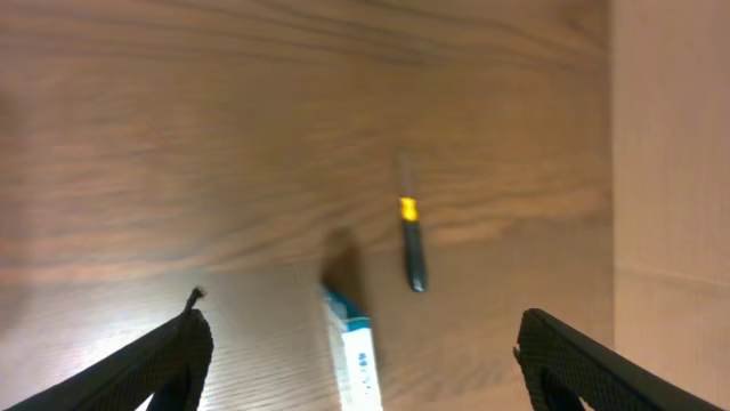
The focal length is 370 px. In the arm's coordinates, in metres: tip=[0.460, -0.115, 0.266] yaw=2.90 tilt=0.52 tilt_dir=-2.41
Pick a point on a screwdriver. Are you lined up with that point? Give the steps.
Screwdriver: at (408, 209)
Spot straight below the gripper: (275, 238)
Offset right in the image ≈ 0.134 m
Offset up in the image ≈ 0.028 m
Image right, in the arm's axes = (cos(yaw), sin(yaw)) = (cos(2.90), sin(2.90)) = (-0.971, 0.239)
Image up, in the arm's axes = (-sin(yaw), cos(yaw)) = (-0.239, -0.971)
Move = offset right · image right + offset up · image up = 0.134 · (-0.971, 0.239) + 0.028 · (-0.239, -0.971) = (-0.137, 0.005) m
Target = tip + move = (0.460, -0.115) + (-0.137, 0.005) = (0.323, -0.110) m
Distance to move = √((-0.137)² + 0.005²) = 0.137 m
Lined up (within 0.02 m)? 0.137 ≥ 0.02, so no
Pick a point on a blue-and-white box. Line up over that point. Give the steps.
Blue-and-white box: at (348, 323)
Spot straight below the gripper: (275, 238)
Offset right in the image ≈ 0.053 m
Offset up in the image ≈ -0.064 m
Image right, in the arm's axes = (cos(yaw), sin(yaw)) = (cos(2.90), sin(2.90)) = (-0.971, 0.239)
Image up, in the arm's axes = (-sin(yaw), cos(yaw)) = (-0.239, -0.971)
Move = offset right · image right + offset up · image up = 0.053 · (-0.971, 0.239) + (-0.064) · (-0.239, -0.971) = (-0.036, 0.075) m
Target = tip + move = (0.460, -0.115) + (-0.036, 0.075) = (0.424, -0.040) m
Distance to move = √((-0.036)² + 0.075²) = 0.083 m
Lined up before moving (within 0.02 m)? 0.083 ≥ 0.02, so no
